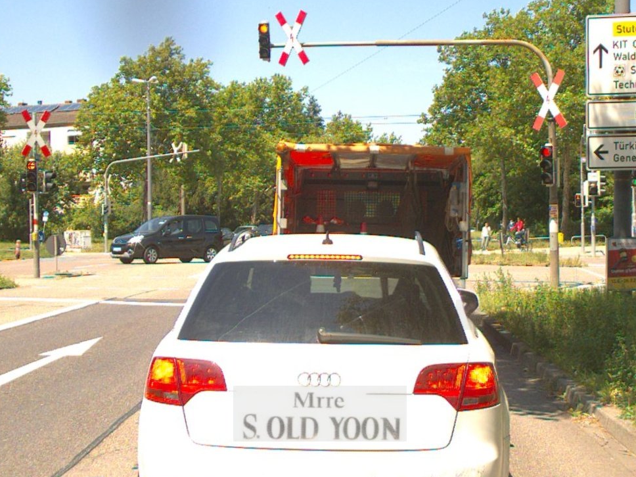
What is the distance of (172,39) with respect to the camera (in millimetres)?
77264

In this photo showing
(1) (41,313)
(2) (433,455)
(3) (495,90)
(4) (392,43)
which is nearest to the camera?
(2) (433,455)

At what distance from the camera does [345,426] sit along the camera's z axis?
456 centimetres

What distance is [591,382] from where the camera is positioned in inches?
359

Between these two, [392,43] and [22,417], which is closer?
[22,417]

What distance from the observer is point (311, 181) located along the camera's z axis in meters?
15.1

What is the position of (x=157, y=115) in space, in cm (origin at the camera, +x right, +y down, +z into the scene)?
(-1180, -860, 7805)

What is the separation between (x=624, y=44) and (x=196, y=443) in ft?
51.4

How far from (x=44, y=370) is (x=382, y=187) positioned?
581cm

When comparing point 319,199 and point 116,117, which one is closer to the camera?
point 319,199

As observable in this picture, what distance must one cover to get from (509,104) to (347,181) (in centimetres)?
5050

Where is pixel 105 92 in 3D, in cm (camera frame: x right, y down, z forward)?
(-1563, -1021, 7826)

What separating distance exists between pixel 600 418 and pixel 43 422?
4297mm

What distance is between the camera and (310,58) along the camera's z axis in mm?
25227

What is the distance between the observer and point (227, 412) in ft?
14.3

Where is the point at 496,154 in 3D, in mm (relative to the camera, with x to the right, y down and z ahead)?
(12101, -5439, 71554)

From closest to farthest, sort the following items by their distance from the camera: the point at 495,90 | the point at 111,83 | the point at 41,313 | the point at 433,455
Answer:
the point at 433,455, the point at 41,313, the point at 495,90, the point at 111,83

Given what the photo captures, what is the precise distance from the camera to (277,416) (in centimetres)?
437

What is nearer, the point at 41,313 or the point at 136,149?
the point at 41,313

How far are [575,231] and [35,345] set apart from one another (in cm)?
5729

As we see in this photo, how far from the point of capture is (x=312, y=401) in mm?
4326

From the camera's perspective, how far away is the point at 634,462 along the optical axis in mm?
6933

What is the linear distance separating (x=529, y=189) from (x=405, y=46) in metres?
51.5
